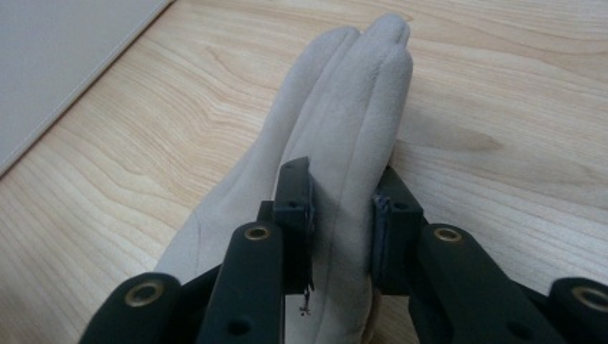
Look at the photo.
[INFO] the white wall seen at <58, 49> → the spot at pixel <86, 113> length: 45 millimeters
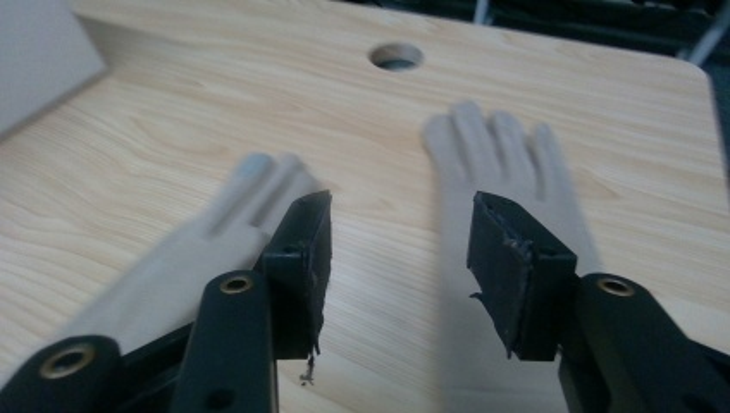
[INFO] the spot at pixel <494, 224> → the empty white box seen at <42, 59> length: 374 millimeters
